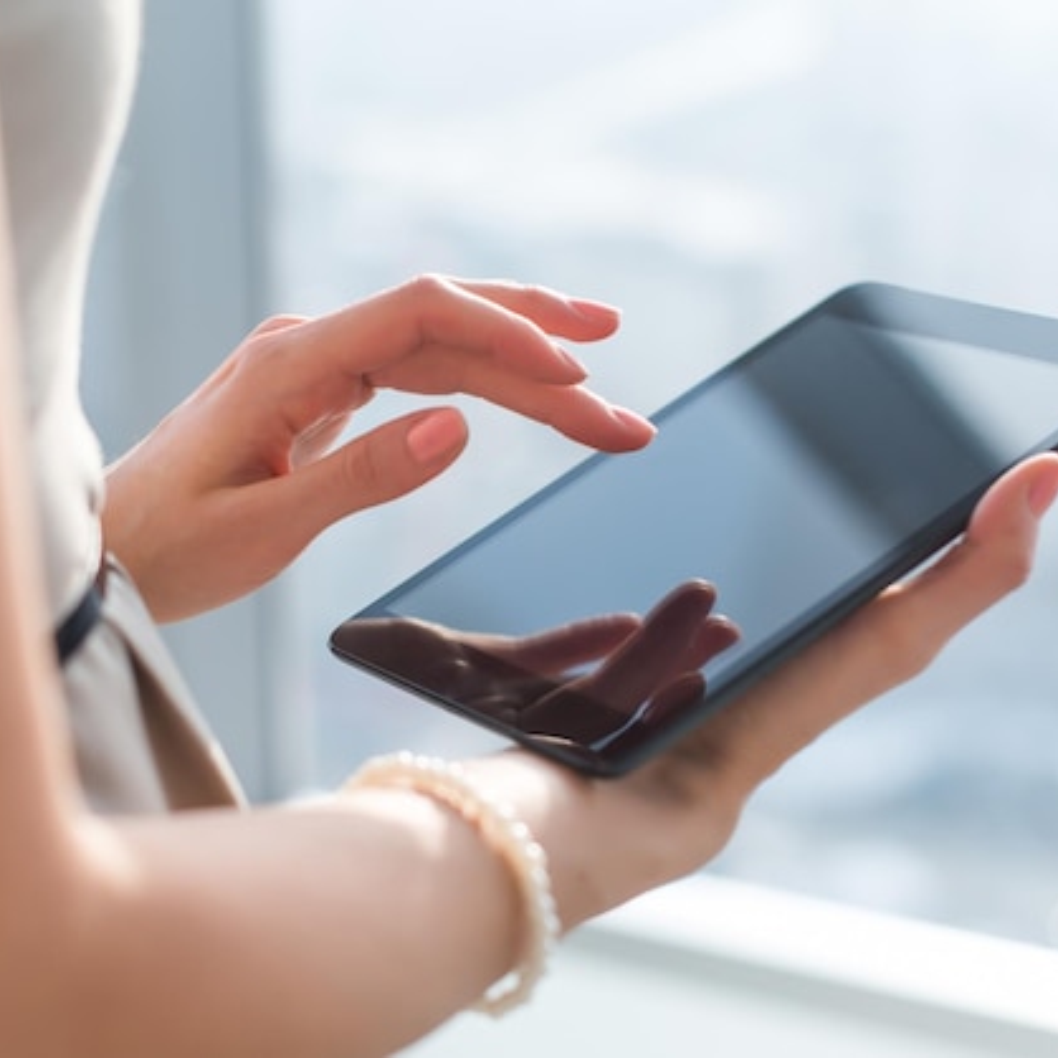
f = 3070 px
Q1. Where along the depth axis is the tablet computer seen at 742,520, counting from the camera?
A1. 31.9 in

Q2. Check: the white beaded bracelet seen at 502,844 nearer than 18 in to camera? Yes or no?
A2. no

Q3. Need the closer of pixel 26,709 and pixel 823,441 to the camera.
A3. pixel 26,709

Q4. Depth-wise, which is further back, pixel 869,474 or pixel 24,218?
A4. pixel 869,474

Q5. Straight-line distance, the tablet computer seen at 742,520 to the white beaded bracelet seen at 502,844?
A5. 8.2 in

